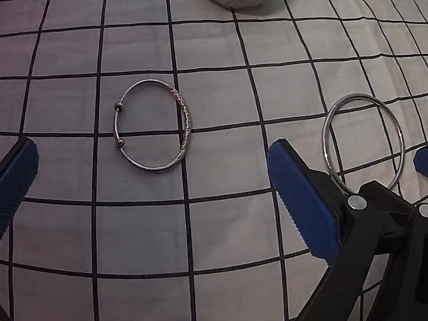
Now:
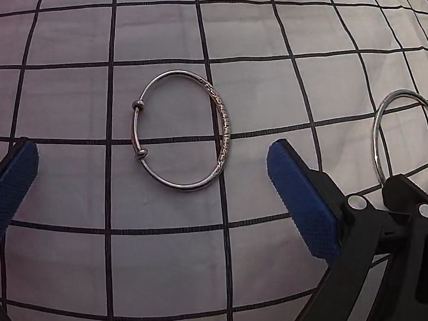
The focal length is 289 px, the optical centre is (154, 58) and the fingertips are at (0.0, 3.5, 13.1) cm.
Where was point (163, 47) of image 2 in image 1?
[140, 60]
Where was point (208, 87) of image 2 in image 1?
[174, 92]
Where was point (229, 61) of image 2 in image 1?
[194, 71]
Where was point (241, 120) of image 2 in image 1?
[201, 118]
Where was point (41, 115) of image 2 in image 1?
[43, 115]
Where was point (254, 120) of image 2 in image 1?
[211, 118]
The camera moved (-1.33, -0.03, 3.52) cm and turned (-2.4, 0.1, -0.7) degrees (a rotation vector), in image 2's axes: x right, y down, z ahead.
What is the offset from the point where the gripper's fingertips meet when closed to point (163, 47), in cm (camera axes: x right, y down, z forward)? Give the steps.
Same point in image 1: (140, 60)
Lens distortion: small
With the camera's turn undone = (140, 60) rotated by (2.4, -0.1, 0.7) degrees = (140, 48)
Shift in x = 140 − 163 = -23 px
Pixels from centre = 140 − 154 = -14 px
Depth = (focal length × move right − pixels from centre × move ahead) ÷ shift = (289 × (-1.33) − (-14) × 3.52) ÷ (-23) = (-384.37 − (-49.28)) ÷ (-23) = -335.09 ÷ (-23) = 14.6 cm
Right of the camera = (x − centre x) × depth ÷ focal length = (163 − 154) × 14.6 ÷ 289 = 0.5 cm
Down from the camera = (y − centre y) × depth ÷ focal length = (47 − 58) × 14.6 ÷ 289 = -0.6 cm
From the fingertips = (right, down, depth) − fingertips = (0.5, -0.6, 14.6) − (0.0, 3.5, 13.1) = (0.5, -4.1, 1.5) cm
Between the fingers? no
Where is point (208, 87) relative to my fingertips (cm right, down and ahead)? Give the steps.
Same point in image 1: (174, 92)
Lens distortion: small
With the camera's turn undone = (174, 92) rotated by (2.4, -0.1, 0.7) degrees = (173, 80)
Shift in x = 173 − 208 = -35 px
Pixels from centre = 173 − 154 = 19 px
Depth = (focal length × move right − pixels from centre × move ahead) ÷ shift = (289 × (-1.33) − 19 × 3.52) ÷ (-35) = (-384.37 − 66.88) ÷ (-35) = -451.25 ÷ (-35) = 12.9 cm
Right of the camera = (x − centre x) × depth ÷ focal length = (208 − 154) × 12.9 ÷ 289 = 2.4 cm
Down from the camera = (y − centre y) × depth ÷ focal length = (87 − 58) × 12.9 ÷ 289 = 1.3 cm
From the fingertips = (right, down, depth) − fingertips = (2.4, 1.3, 12.9) − (0.0, 3.5, 13.1) = (2.4, -2.2, -0.2) cm
Between the fingers? no
